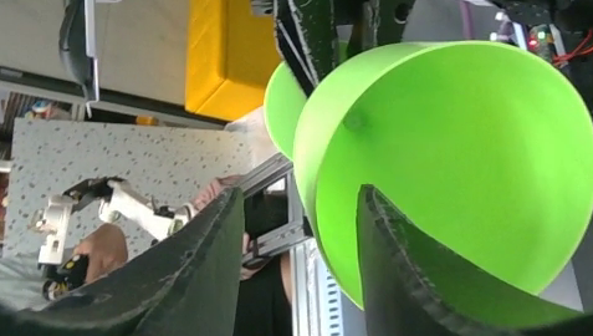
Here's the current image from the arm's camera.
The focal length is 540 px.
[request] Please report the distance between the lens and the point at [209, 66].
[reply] Roughly 254.9 centimetres.
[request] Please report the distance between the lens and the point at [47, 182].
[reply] Roughly 238.3 centimetres.
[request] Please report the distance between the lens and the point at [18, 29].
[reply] Roughly 232.5 centimetres.
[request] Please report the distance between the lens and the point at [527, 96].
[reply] Roughly 15.7 centimetres.
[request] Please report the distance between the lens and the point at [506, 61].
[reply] Roughly 14.8 centimetres.
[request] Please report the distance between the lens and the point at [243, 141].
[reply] Roughly 287.9 centimetres.
